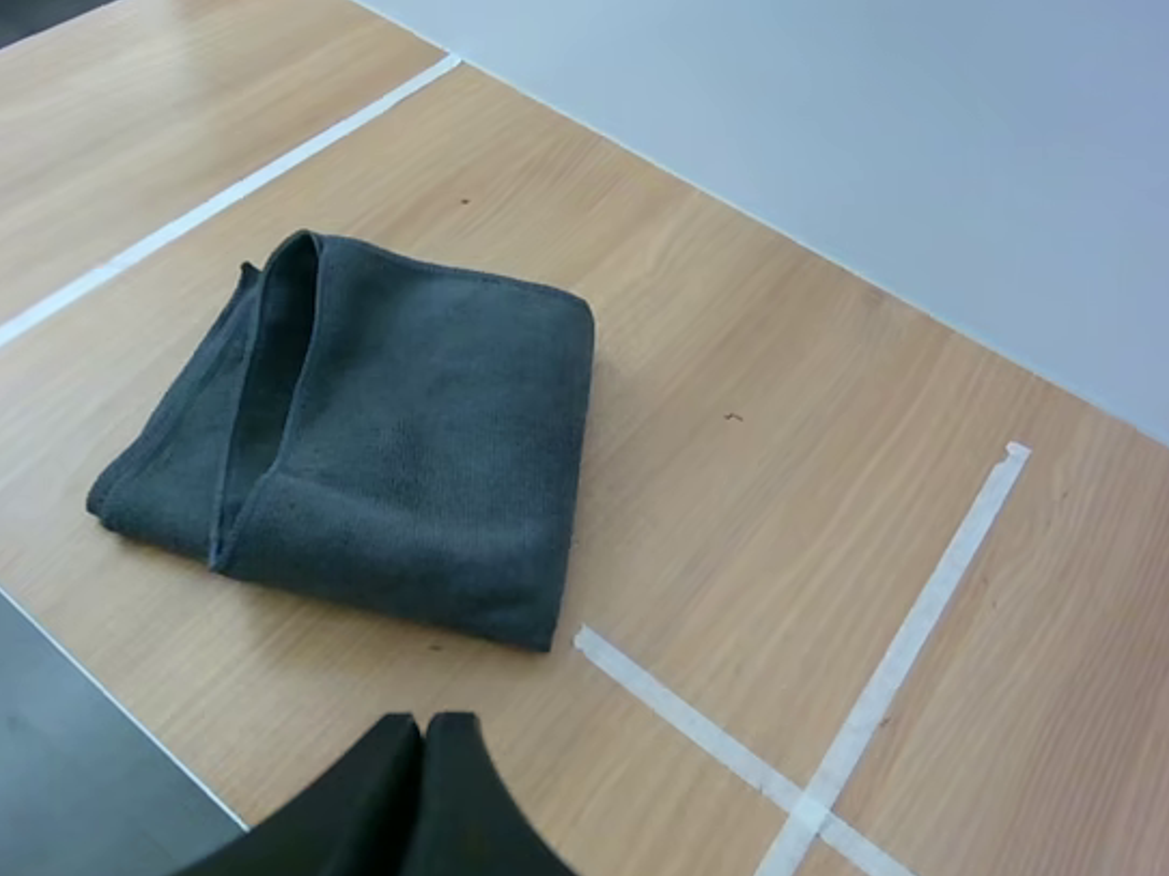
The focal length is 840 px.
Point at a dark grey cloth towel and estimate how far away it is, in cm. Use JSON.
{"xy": [367, 440], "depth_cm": 36.5}
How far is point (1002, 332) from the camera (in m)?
0.47
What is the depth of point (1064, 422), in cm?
45.4
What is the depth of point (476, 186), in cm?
51.7
